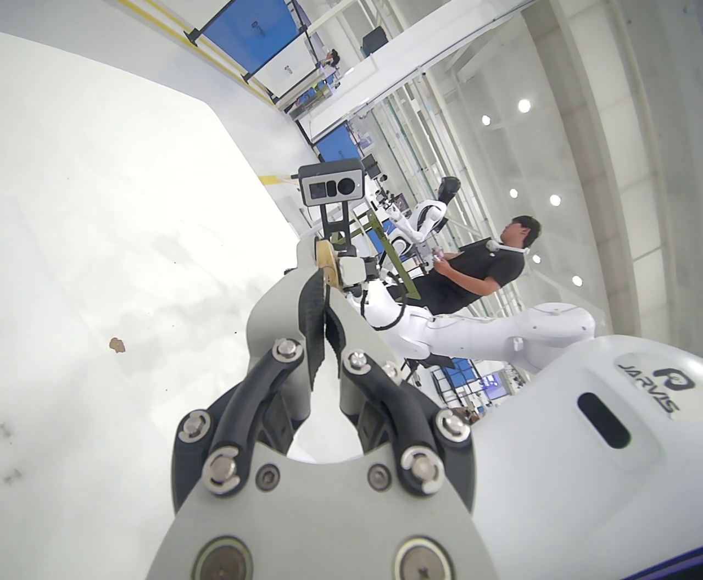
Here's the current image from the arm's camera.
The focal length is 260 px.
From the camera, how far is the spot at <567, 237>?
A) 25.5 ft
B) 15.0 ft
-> B
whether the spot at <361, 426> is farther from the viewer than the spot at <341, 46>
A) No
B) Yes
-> A
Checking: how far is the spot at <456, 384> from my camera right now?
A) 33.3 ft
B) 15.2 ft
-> B
